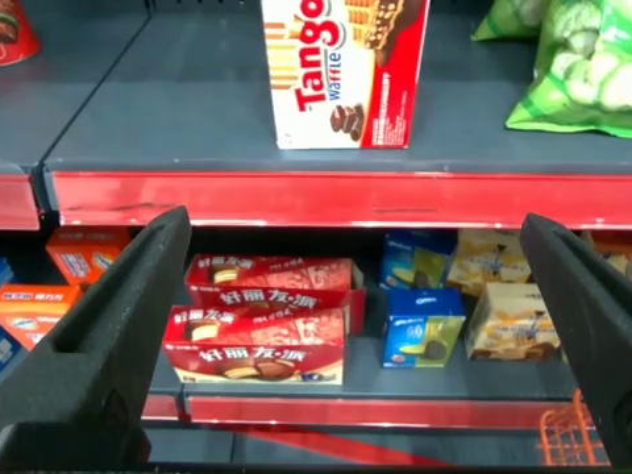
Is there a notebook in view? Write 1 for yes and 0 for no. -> 0
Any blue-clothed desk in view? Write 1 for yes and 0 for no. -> 0
Locate a wafer box and estimate the distance from the camera (centimetres). -> (344,73), 25.7cm
Which is farther away in this picture, the spot at pixel (482,370) or the spot at pixel (445,88)? -> Of the spot at pixel (482,370) and the spot at pixel (445,88), the one sitting further away is the spot at pixel (482,370).
